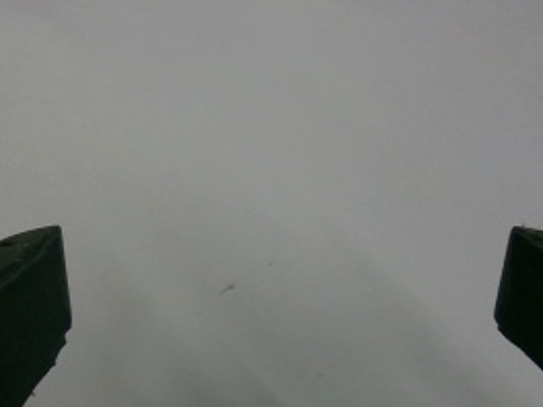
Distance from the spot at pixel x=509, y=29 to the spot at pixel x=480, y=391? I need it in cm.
Roughly 24.5 cm.

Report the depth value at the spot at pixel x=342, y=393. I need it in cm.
14.4 cm from the camera.

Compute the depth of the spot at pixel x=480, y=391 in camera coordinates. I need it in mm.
Depth: 154 mm.

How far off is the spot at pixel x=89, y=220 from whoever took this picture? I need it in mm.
Roughly 162 mm from the viewpoint.

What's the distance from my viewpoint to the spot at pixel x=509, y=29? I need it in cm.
Its depth is about 30.1 cm.

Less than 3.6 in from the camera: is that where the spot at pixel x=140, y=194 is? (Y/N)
N

